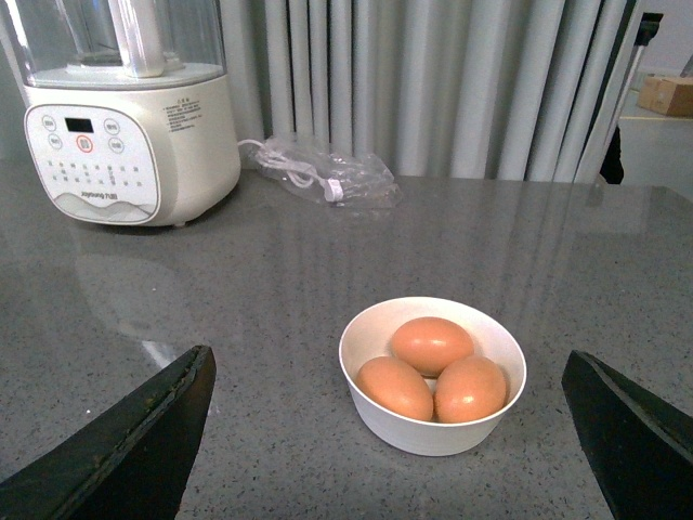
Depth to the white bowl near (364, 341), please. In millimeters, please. 309 mm.
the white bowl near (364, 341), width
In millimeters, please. 115 mm.
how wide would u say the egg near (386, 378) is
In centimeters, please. 3.0 cm.
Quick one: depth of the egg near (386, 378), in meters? 0.265 m.
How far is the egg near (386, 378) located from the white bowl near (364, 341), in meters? 0.048 m.
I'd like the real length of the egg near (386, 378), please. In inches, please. 2.0 in.
